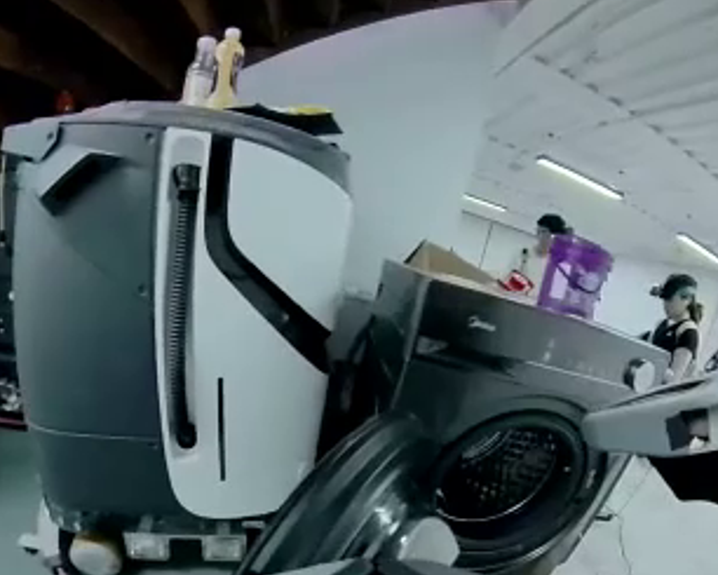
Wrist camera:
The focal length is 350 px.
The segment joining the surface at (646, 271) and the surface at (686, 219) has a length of 1417 mm.
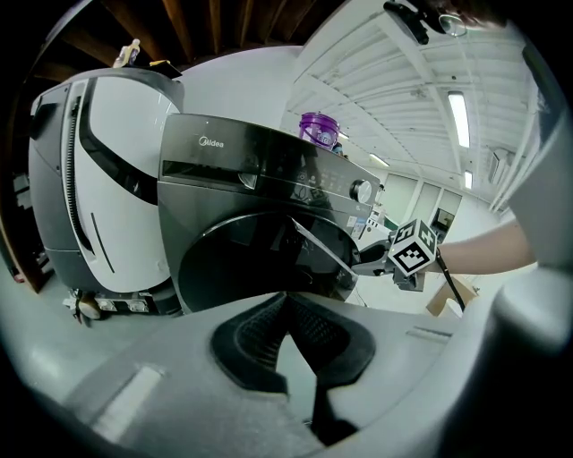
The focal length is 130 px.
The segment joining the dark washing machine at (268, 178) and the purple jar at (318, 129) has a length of 346 mm.
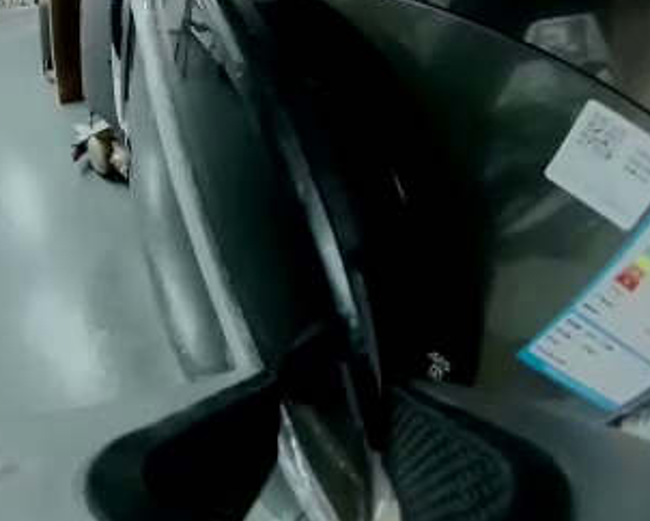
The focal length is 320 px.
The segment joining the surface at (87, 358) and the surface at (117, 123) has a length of 593 mm.
